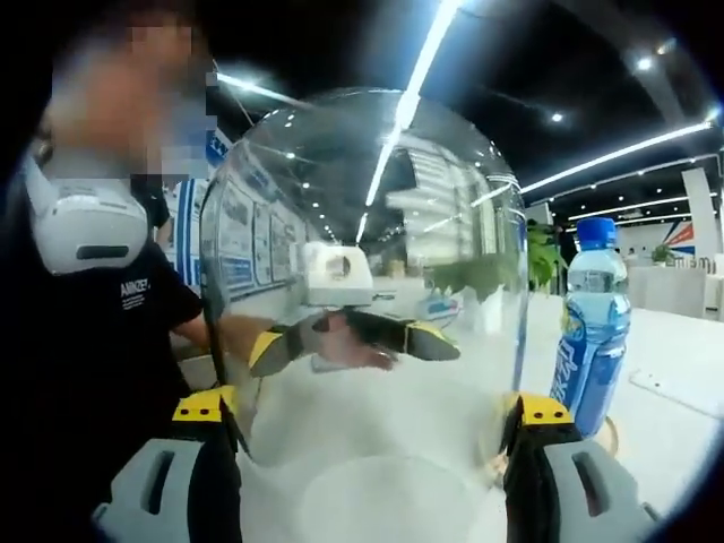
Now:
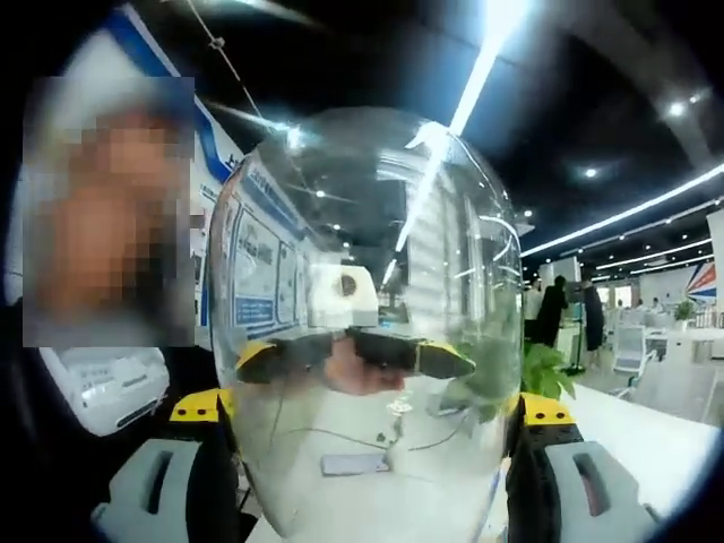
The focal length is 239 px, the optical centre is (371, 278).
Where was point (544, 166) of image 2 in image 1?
[508, 113]
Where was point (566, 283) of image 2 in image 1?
[537, 225]
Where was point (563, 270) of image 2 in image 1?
[535, 215]
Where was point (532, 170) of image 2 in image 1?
[496, 116]
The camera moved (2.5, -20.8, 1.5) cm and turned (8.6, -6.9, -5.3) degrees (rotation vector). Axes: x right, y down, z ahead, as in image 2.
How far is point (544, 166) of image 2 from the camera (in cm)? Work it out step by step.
In image 1: (508, 113)
Lens distortion: too large to triangulate
Depth by eye ≈ 211.9 cm
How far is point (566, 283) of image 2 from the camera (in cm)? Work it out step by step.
In image 1: (537, 225)
Lens distortion: too large to triangulate
Depth by eye ≈ 293.4 cm
